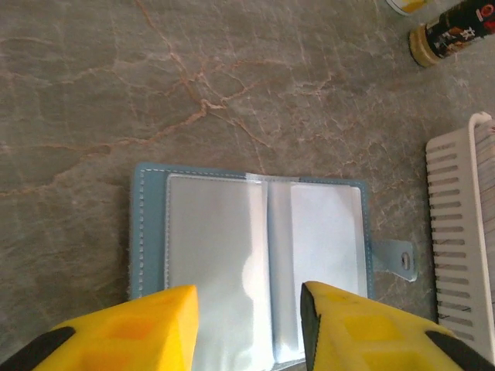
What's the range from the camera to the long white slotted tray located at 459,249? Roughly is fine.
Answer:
Depth: 23 cm.
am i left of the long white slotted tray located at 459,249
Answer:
yes
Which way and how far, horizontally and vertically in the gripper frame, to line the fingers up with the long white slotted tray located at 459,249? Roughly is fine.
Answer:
You'd move 16 cm to the right and 7 cm down.
